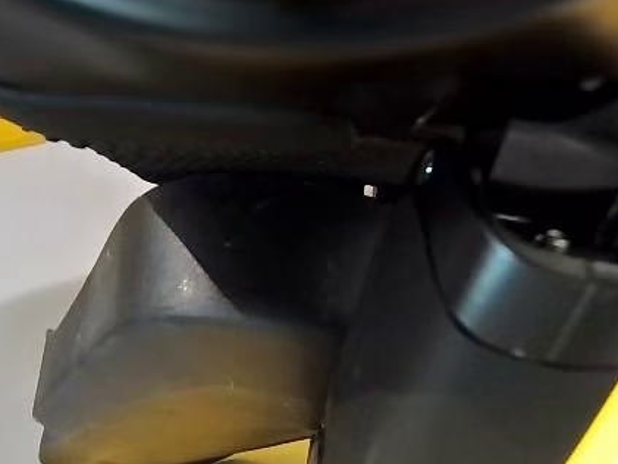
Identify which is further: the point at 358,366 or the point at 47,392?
the point at 47,392

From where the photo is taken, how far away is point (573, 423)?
61 mm

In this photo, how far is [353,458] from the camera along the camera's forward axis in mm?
73

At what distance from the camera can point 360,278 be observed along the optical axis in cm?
8.1

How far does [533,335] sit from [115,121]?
6.2 cm

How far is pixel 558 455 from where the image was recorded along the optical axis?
64 millimetres

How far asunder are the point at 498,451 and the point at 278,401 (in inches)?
1.67

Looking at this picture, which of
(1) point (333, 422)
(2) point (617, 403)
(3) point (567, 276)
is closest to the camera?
(3) point (567, 276)

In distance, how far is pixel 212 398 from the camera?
3.58 inches

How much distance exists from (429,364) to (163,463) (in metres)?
0.101

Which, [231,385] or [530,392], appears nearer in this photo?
[530,392]

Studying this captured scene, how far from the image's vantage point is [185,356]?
3.28 inches

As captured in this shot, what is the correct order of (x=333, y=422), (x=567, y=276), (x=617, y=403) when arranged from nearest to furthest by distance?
(x=567, y=276) < (x=333, y=422) < (x=617, y=403)

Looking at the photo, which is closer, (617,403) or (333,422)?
(333,422)

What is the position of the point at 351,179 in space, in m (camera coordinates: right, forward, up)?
(0.007, 0.079, 0.009)

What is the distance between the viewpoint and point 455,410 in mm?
62

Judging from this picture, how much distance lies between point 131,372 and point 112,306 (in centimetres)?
1.4

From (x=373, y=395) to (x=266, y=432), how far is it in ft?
0.141

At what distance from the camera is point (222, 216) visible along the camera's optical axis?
0.085 m

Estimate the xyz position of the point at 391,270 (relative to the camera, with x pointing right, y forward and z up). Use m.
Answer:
(0.013, 0.068, -0.006)

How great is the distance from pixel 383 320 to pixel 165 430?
0.071 meters

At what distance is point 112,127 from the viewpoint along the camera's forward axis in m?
0.063

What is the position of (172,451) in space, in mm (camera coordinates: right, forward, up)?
(-38, 119, -61)
